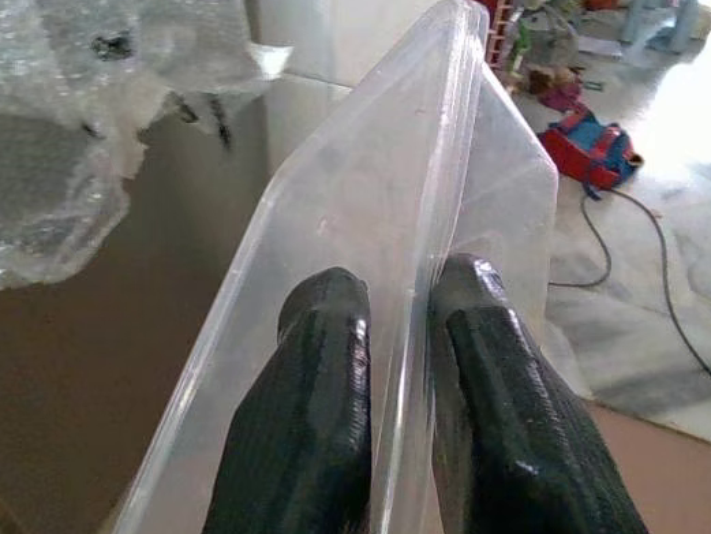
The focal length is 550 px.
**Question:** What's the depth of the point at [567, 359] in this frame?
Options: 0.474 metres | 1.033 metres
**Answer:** 1.033 metres

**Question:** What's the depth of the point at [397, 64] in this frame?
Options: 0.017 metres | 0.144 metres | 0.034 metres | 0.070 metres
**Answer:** 0.144 metres

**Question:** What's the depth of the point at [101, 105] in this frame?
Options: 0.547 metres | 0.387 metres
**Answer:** 0.387 metres

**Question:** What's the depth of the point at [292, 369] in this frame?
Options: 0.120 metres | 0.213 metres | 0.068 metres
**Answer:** 0.068 metres

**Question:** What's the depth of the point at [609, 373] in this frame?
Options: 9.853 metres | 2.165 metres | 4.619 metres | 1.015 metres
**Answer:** 1.015 metres

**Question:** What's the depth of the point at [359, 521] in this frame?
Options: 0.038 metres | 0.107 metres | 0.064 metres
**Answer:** 0.064 metres

